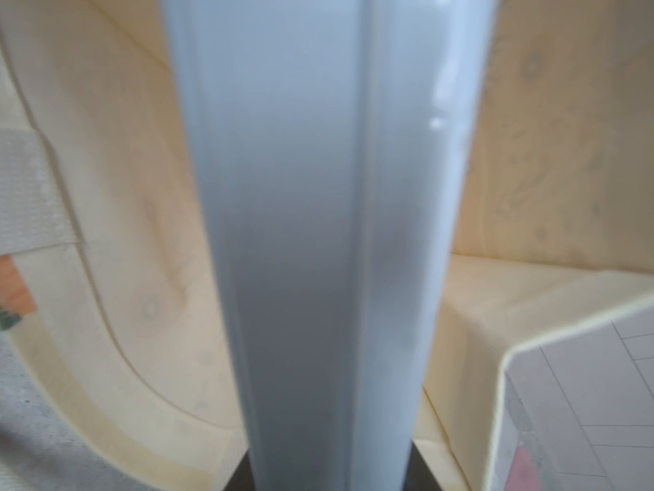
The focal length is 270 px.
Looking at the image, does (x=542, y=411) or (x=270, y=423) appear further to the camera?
(x=542, y=411)

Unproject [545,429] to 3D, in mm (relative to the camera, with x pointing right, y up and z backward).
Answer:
(475, -370, -570)

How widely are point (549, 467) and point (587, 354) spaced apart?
0.24 m

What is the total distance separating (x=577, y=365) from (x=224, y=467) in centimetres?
65.9

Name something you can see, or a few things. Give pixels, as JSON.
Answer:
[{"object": "case", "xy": [323, 212]}]

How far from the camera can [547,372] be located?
554 mm

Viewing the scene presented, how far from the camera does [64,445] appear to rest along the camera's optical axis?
0.18m

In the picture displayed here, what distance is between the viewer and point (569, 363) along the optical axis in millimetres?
527

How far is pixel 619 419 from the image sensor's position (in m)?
0.49

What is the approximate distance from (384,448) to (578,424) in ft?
2.49

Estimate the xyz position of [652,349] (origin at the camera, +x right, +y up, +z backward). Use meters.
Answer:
(0.548, -0.162, -0.447)

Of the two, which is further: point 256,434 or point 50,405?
point 50,405

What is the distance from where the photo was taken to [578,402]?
52.5 cm

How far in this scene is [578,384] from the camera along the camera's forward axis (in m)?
0.52

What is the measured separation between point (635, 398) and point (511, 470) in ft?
0.84

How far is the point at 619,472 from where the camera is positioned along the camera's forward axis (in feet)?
1.64

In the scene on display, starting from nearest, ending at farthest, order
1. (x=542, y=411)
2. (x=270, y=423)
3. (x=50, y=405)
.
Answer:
1. (x=270, y=423)
2. (x=50, y=405)
3. (x=542, y=411)

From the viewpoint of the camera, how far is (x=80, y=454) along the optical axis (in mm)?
179
